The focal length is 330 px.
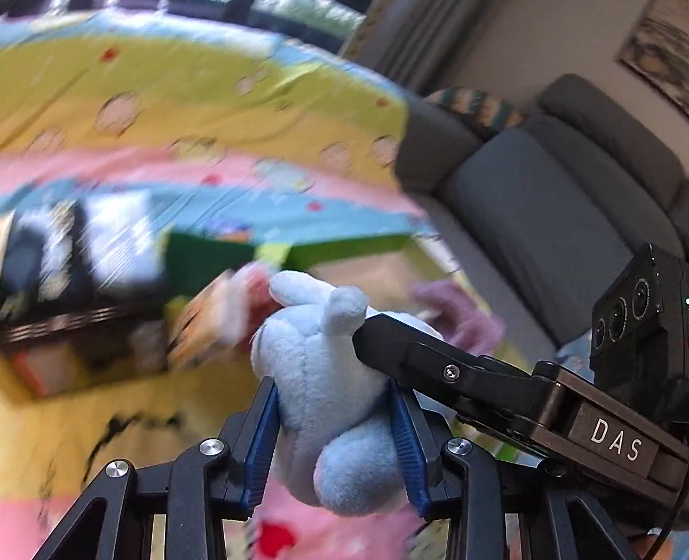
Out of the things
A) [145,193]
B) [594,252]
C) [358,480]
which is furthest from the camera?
[594,252]

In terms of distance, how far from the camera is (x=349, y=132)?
644 mm

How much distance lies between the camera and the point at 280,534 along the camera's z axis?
17.8 cm

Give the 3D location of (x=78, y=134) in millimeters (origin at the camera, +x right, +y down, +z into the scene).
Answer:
(-421, -243, 360)

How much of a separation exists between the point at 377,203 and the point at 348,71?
306mm

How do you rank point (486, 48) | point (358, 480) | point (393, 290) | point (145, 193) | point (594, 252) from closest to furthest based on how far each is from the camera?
point (358, 480)
point (145, 193)
point (393, 290)
point (594, 252)
point (486, 48)

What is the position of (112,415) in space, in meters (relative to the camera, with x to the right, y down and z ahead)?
(-0.170, 0.097, 0.183)

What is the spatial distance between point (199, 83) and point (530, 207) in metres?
0.79

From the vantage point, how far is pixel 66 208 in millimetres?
175

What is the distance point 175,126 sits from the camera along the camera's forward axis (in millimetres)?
454

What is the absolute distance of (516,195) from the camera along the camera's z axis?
764 millimetres

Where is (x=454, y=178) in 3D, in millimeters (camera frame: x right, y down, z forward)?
(309, -288, 865)

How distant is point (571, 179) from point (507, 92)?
1.926ft

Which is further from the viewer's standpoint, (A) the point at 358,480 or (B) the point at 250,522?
(B) the point at 250,522

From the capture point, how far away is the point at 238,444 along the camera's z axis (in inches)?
3.03

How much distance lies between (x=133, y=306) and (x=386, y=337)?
0.14 metres

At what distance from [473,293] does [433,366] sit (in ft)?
1.77

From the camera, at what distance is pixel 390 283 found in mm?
447

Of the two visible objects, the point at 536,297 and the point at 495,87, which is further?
the point at 495,87

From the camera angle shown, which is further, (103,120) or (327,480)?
(103,120)

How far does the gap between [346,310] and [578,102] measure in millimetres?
1156

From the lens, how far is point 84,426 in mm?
165

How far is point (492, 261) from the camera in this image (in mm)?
783
